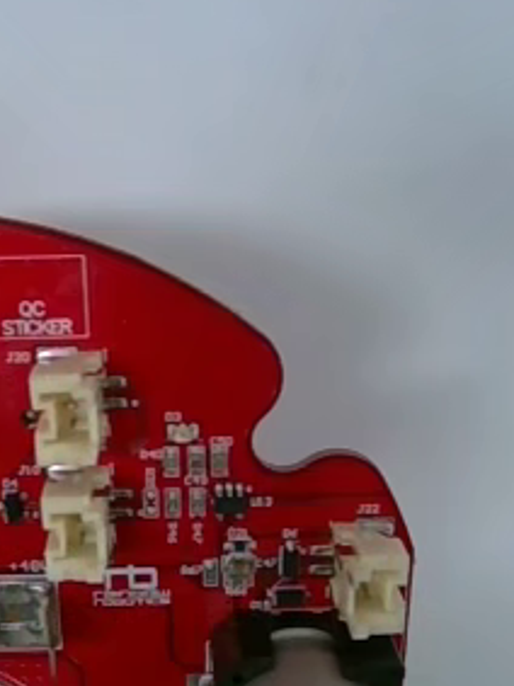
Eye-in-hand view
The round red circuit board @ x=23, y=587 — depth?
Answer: about 92 millimetres
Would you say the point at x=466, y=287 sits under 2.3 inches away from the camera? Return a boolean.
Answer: false
